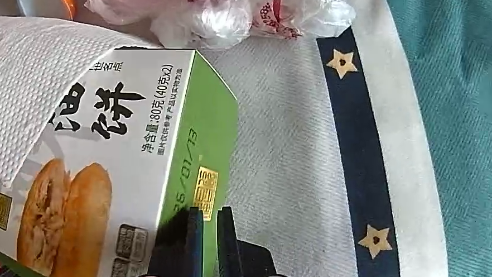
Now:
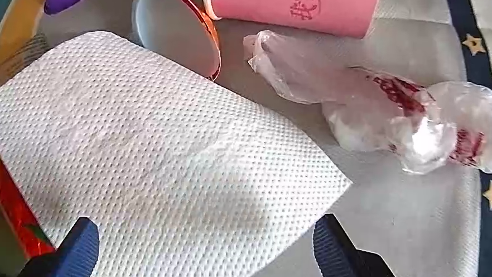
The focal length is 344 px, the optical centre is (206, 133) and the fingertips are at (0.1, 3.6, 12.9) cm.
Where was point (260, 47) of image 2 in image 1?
out of view
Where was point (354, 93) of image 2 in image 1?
[161, 2]
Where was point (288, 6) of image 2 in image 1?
out of view
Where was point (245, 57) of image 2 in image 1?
[84, 3]
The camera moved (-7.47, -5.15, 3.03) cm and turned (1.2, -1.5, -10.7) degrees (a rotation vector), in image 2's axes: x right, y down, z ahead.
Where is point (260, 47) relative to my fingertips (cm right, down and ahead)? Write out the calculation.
In image 1: out of view, so can't triangulate
Estimated depth ≈ 16.7 cm
Right of the camera = (x − centre x) × depth ÷ focal length = (260 − 206) × 16.7 ÷ 344 = 2.6 cm
Down from the camera = (y − centre y) × depth ÷ focal length = (47 − 133) × 16.7 ÷ 344 = -4.2 cm
Offset = (right, down, depth) − fingertips = (2.6, -4.2, 16.7) − (0.1, 3.6, 12.9) = (2.5, -7.8, 3.8) cm
Would closing now pinch that exact spot? no
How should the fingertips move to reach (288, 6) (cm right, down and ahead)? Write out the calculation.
In image 1: out of view, so can't triangulate
Estimated depth ≈ 15.9 cm
Right of the camera ≈ 4.1 cm
Down from the camera ≈ -6.3 cm
Offset = (right, down, depth) − fingertips = (4.1, -6.3, 15.9) − (0.1, 3.6, 12.9) = (4.0, -9.9, 3.0) cm
Would closing now pinch that exact spot? no
